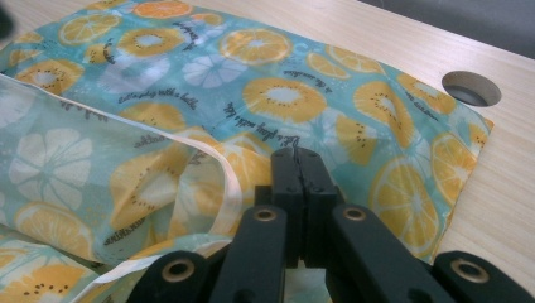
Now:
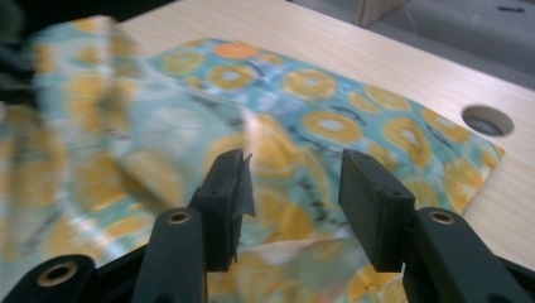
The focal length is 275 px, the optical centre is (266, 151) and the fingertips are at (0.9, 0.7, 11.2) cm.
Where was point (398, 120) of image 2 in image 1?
[372, 86]
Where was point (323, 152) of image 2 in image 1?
[270, 138]
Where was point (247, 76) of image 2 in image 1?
[173, 39]
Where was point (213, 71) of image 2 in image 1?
[128, 36]
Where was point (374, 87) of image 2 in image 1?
[338, 48]
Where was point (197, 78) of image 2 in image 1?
[104, 45]
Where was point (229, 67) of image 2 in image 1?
[150, 30]
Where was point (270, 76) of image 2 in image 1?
[204, 38]
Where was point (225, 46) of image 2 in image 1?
[150, 4]
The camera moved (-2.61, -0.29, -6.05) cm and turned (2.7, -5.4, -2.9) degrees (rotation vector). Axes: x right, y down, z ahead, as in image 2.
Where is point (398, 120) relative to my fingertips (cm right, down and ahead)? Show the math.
In image 1: (372, 86)
Lens distortion: small
With the camera's turn undone = (372, 86) rotated by (-2.7, 5.4, 2.9) degrees = (405, 103)
Disparity in y = 103 - 120 = -17 px
Pixels from centre = 103 - 151 = -48 px
Depth = (focal length * move down - pixels from centre * move ahead) / disparity = (275 * (-0.29) - (-48) * (-6.05)) / (-17) = (-79.75 - 290.4) / (-17) = -370.15 / (-17) = 21.8 cm
Right of the camera = (x - centre x) * depth / focal length = (398 - 266) * 21.8 / 275 = 10.5 cm
Down from the camera = (y - centre y) * depth / focal length = (120 - 151) * 21.8 / 275 = -2.5 cm
Offset = (right, down, depth) - fingertips = (10.5, -2.5, 21.8) - (0.9, 0.7, 11.2) = (9.6, -3.2, 10.6) cm
Would closing now pinch that exact spot? no
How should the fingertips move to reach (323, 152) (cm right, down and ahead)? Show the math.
In image 1: (270, 138)
Lens distortion: small
With the camera's turn undone = (270, 138) rotated by (-2.7, 5.4, 2.9) degrees = (296, 152)
Disparity in x = 296 - 323 = -27 px
Pixels from centre = 296 - 266 = 30 px
Depth = (focal length * move right - pixels from centre * move ahead) / disparity = (275 * (-2.61) - 30 * (-6.05)) / (-27) = (-717.75 - (-181.5)) / (-27) = -536.25 / (-27) = 19.9 cm
Right of the camera = (x - centre x) * depth / focal length = (323 - 266) * 19.9 / 275 = 4.1 cm
Down from the camera = (y - centre y) * depth / focal length = (152 - 151) * 19.9 / 275 = 0.1 cm
Offset = (right, down, depth) - fingertips = (4.1, 0.1, 19.9) - (0.9, 0.7, 11.2) = (3.2, -0.6, 8.7) cm
Would closing now pinch that exact spot? no
